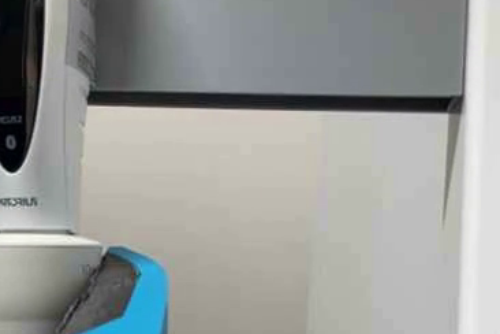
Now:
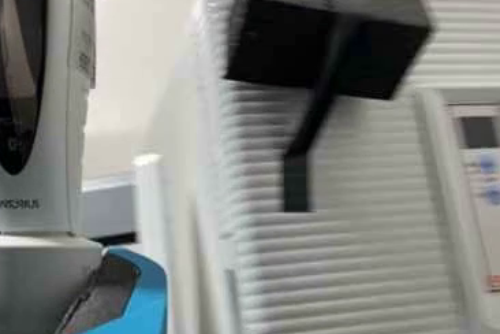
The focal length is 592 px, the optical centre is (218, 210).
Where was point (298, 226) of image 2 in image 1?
out of view
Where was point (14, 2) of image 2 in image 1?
moved
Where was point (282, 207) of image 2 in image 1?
out of view
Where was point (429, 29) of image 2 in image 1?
out of view
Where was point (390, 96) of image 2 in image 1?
out of view
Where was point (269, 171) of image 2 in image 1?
out of view
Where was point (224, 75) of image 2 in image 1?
out of view
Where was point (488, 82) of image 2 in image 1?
out of view
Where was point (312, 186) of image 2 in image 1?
out of view
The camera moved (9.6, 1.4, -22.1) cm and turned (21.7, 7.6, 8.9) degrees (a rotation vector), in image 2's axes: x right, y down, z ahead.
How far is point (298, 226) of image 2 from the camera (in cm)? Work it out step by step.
Same point in image 1: out of view, so can't triangulate
Depth ≈ 34.0 cm
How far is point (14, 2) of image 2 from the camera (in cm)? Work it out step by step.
Same point in image 1: it moved, so can't triangulate
Depth ≈ 11.2 cm
